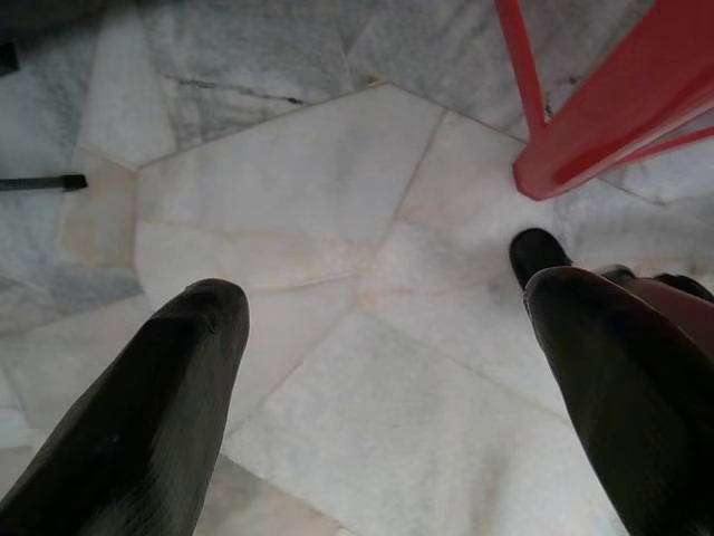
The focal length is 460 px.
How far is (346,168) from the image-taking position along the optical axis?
644 millimetres

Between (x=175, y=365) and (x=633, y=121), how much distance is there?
14.29 inches

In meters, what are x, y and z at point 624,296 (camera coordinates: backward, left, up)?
(-0.079, -0.047, -0.004)

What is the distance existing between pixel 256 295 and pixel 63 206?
358mm

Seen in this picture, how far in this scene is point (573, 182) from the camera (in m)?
0.496

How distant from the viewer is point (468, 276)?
631mm

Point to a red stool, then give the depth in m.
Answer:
(625, 111), 0.325 m

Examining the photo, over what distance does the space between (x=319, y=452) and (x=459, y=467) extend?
0.209m

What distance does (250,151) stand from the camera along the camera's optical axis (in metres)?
0.664

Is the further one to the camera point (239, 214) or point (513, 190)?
point (239, 214)

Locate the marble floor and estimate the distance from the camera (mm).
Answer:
[301,212], 661 mm

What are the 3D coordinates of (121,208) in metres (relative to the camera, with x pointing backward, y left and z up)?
(-0.709, 0.377, 0.099)

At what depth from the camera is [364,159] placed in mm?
639

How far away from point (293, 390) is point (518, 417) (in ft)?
1.078

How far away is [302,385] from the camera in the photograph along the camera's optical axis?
2.247 ft

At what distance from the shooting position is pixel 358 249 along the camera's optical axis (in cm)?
65.2

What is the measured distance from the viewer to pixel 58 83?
711 millimetres
